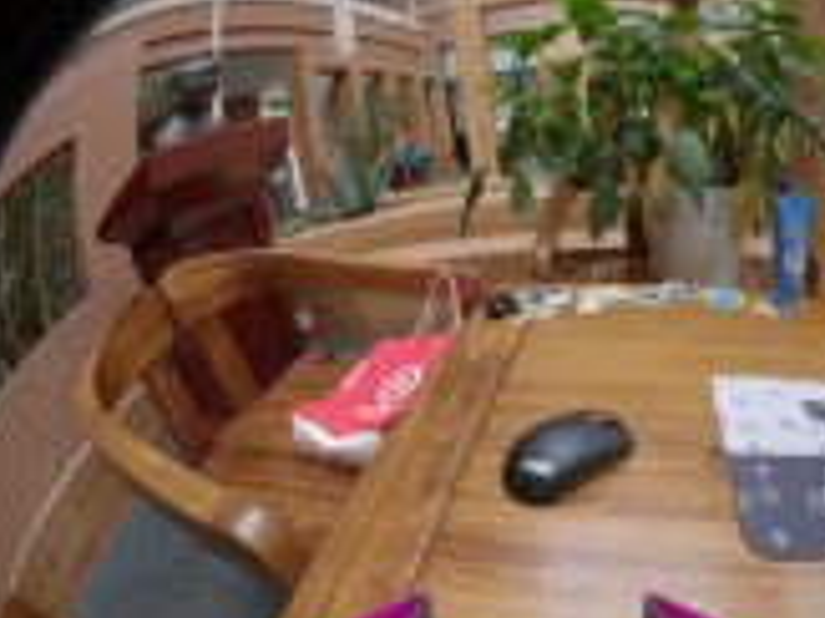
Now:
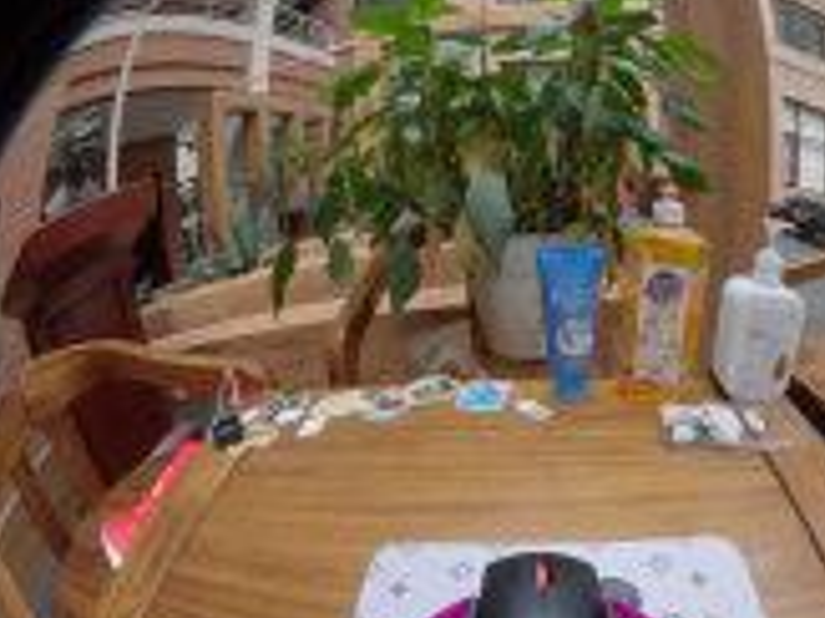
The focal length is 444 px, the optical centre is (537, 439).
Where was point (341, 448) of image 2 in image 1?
[629, 321]
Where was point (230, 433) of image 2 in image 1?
[504, 307]
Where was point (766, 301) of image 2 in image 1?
out of view
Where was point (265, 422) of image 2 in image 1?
[534, 303]
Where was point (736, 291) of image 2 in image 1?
out of view
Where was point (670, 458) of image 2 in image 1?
out of view
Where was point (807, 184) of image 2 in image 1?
out of view
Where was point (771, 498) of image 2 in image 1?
out of view
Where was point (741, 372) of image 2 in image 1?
out of view
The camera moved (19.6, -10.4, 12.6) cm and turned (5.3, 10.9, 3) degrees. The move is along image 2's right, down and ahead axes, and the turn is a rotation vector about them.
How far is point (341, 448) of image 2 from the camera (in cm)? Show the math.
Same point in image 1: (629, 321)
Lens distortion: too large to triangulate
Estimated depth ≈ 40.3 cm
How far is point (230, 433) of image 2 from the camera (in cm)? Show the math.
Same point in image 1: (504, 307)
Lens distortion: too large to triangulate
Estimated depth ≈ 40.5 cm
